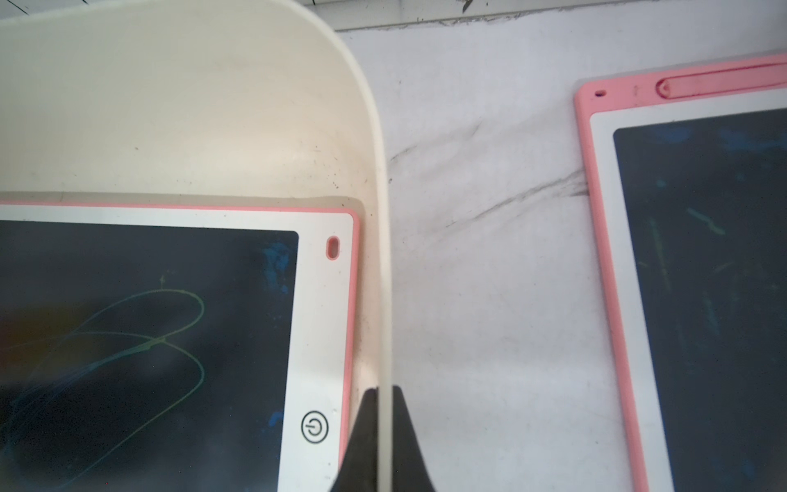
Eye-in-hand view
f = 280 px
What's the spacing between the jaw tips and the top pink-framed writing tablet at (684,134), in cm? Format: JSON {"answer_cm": 16.3}
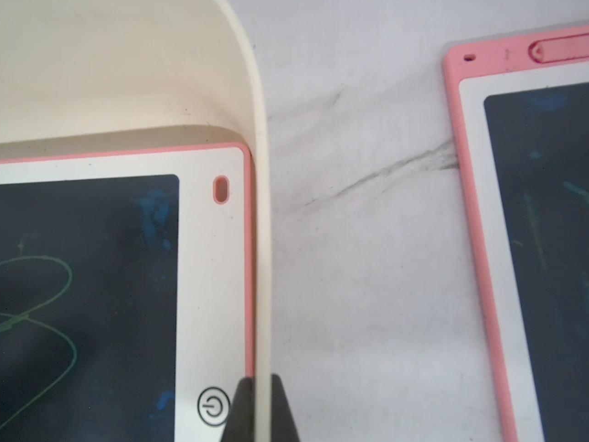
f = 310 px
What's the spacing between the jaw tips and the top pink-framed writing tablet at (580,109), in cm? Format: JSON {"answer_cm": 15.6}
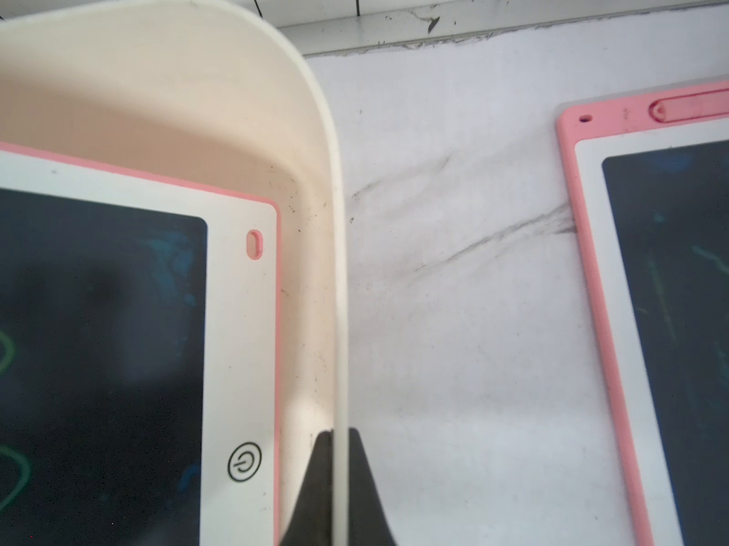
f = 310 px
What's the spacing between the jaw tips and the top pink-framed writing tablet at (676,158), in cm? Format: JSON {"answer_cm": 16.0}
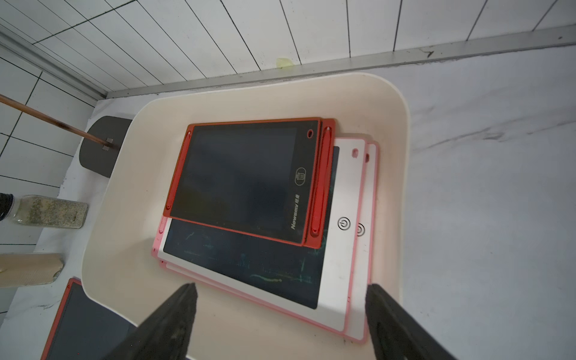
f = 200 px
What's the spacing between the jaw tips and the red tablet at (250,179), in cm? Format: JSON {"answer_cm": 18.4}
